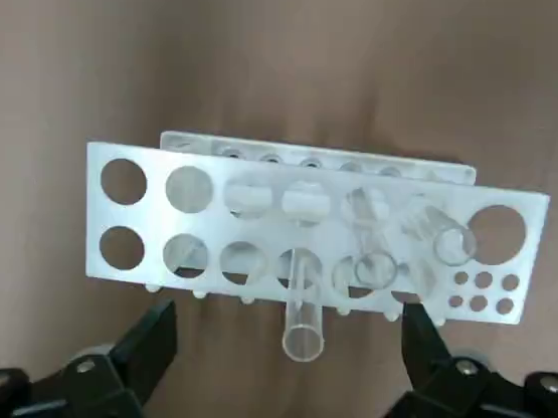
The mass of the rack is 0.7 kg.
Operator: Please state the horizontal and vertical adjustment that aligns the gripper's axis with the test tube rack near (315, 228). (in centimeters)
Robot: right: 0.9cm and up: 2.5cm
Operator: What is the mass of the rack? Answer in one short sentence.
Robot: The rack has a mass of 0.7 kg.
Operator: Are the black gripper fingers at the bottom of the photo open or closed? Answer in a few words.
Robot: Open, spread apart
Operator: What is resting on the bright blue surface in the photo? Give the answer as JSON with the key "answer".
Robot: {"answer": "The surface is brown, not bright blue; a white rack holding clear tubes is on it."}
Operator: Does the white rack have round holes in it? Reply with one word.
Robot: Yes
